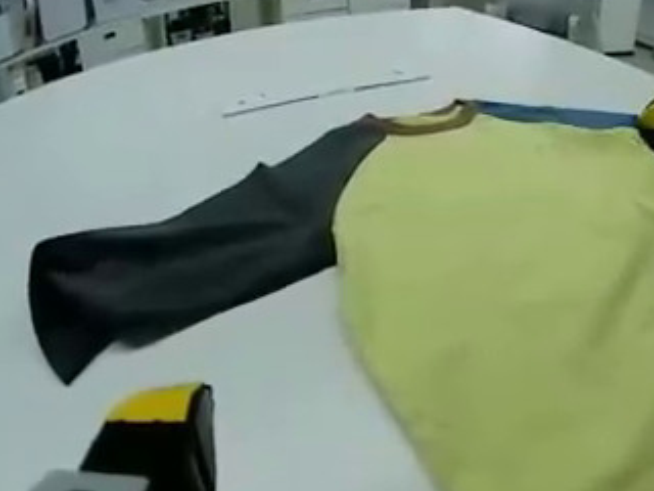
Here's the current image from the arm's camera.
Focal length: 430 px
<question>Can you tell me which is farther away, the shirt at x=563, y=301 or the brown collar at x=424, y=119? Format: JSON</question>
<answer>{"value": "brown collar"}</answer>
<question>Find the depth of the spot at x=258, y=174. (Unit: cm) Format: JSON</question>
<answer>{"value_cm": 38.1}</answer>
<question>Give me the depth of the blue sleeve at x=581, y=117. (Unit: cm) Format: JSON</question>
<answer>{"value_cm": 42.8}</answer>
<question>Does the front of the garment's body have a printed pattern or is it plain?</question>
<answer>It looks plain, with no printed pattern.</answer>
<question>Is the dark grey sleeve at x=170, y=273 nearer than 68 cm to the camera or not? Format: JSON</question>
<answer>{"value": true}</answer>
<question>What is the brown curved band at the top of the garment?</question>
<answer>The shirt's collar</answer>
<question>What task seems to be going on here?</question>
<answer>A shirt seems to be getting laid flat or folded on a white table.</answer>
